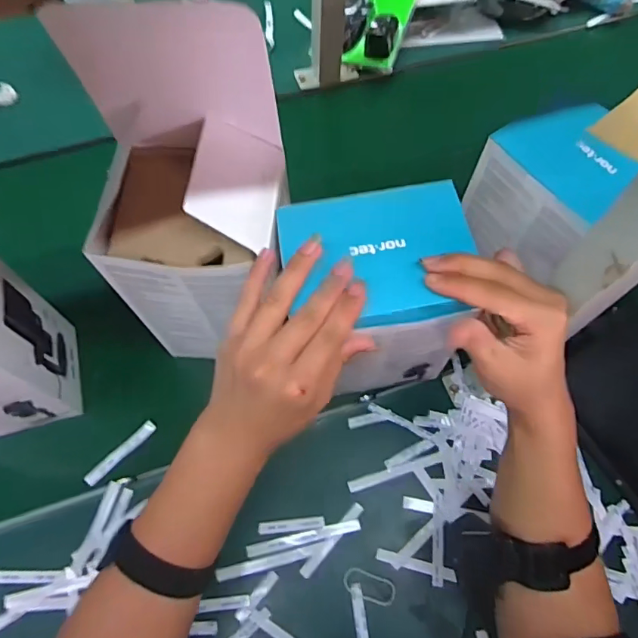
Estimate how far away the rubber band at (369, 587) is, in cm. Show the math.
Opposite edges: (343, 577), (395, 597)
Physical span ≈ 5.5 cm
Span in the image = √((395 − 343)² + (597 − 577)²) = 56 px
Focal length ≈ 490 px
Distance = focal length × physical span / span in the image = 490 × 5.5 / 56 = 48.1 cm
